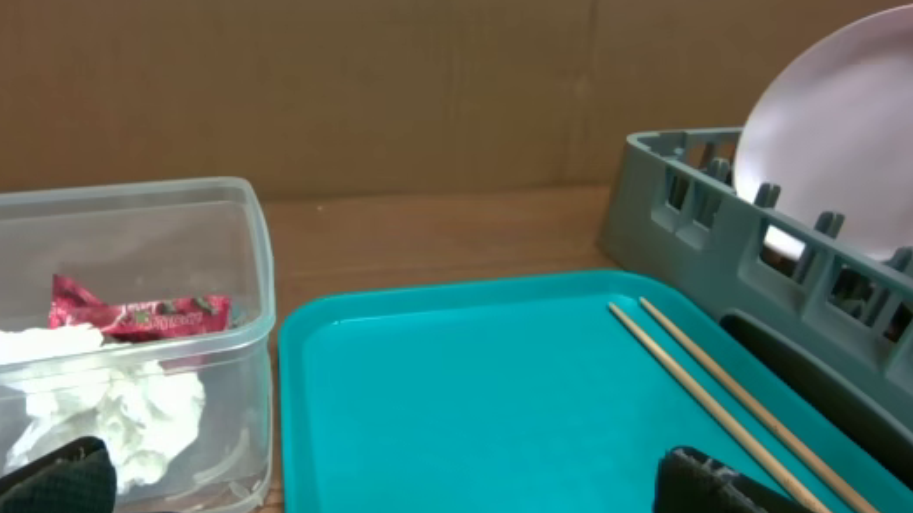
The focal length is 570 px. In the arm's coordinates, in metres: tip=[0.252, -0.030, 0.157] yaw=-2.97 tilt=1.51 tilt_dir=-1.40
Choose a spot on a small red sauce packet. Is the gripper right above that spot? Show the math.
Small red sauce packet: at (135, 321)
Where the gripper would land: below the picture
Gap right in the picture ≈ -0.148 m
Gap up in the picture ≈ 0.216 m
Picture right, in the arm's axes = (cos(yaw), sin(yaw)) = (cos(-2.97), sin(-2.97)) = (-0.985, -0.171)
Picture up, in the arm's axes = (-sin(yaw), cos(yaw)) = (0.171, -0.985)
Move = gap right × picture right + gap up × picture up = -0.148 × (-0.985, -0.171) + 0.216 × (0.171, -0.985) = (0.183, -0.187) m
Goal = tip + move = (0.252, -0.030) + (0.183, -0.187) = (0.435, -0.217) m
Length of the move = √(0.183² + (-0.187)²) = 0.262 m
Lined up (within 0.02 m)? 0.262 ≥ 0.02, so no
